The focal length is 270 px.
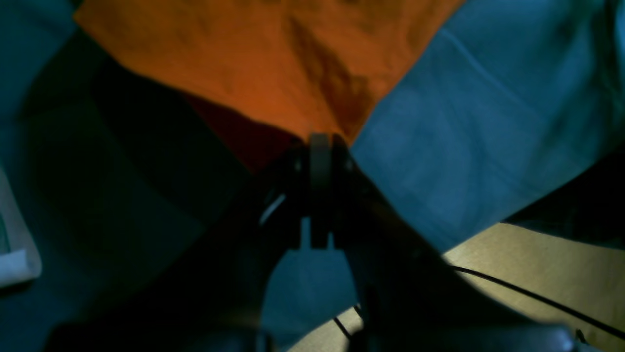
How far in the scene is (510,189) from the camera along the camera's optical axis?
208 mm

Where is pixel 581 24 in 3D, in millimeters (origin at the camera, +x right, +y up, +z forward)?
(227, 133, 223)

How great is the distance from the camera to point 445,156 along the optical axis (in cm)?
19.3

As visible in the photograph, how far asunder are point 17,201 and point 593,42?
1.376ft

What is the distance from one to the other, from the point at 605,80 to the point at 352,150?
0.248m

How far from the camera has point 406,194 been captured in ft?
0.604

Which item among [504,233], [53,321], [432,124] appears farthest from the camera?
[504,233]

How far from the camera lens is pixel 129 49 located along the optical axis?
12.7 cm

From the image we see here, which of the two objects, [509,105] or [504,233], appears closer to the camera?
[509,105]

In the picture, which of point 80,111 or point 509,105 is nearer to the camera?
point 80,111

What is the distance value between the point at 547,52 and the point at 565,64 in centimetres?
2.2

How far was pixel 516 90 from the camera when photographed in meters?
0.210

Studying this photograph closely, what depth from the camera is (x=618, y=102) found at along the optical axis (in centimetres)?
23.4

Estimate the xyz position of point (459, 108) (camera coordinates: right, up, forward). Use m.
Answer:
(0.105, 0.052, 0.196)

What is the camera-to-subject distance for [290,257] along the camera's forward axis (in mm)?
159

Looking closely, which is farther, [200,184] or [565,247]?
[565,247]

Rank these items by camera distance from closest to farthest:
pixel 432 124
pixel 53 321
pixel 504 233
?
pixel 53 321 < pixel 432 124 < pixel 504 233

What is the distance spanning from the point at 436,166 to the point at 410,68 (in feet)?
0.234

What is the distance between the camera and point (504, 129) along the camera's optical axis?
207mm

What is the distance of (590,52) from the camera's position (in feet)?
0.740

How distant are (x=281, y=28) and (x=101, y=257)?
15.7 centimetres

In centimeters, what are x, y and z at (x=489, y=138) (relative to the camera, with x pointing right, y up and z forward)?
(13.2, 3.1, 20.3)

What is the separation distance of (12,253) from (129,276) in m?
0.049
